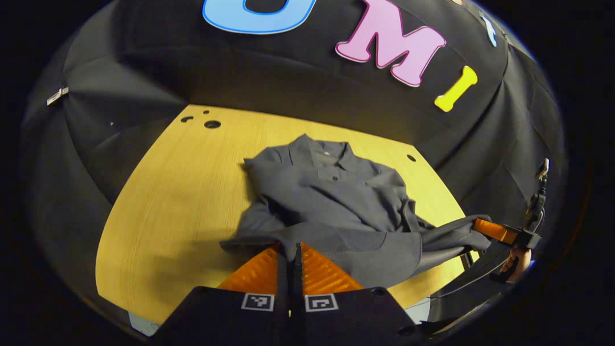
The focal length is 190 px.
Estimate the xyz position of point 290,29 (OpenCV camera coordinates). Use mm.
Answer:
(-31, -427, 340)

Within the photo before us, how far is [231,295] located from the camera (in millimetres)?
60

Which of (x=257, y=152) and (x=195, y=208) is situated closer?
(x=195, y=208)

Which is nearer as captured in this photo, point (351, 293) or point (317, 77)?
point (351, 293)

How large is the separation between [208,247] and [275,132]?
0.432m

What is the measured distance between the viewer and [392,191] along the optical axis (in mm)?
422

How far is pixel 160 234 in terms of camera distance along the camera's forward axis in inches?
8.62

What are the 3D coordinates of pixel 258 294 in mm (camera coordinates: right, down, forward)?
(-20, 63, 64)

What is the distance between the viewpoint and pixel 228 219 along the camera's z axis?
0.978 ft

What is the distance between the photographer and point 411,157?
30.63 inches

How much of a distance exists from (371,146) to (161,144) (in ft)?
2.379

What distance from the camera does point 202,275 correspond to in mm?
203

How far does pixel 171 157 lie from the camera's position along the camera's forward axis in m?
0.358

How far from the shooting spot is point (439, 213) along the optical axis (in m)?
0.528

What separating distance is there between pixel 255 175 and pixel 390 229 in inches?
12.48

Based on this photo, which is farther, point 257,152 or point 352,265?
point 257,152

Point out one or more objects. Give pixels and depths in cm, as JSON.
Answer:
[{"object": "garment", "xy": [326, 196], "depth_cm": 35.3}, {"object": "table", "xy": [165, 208], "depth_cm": 26.1}]

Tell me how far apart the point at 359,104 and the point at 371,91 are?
2.98 inches
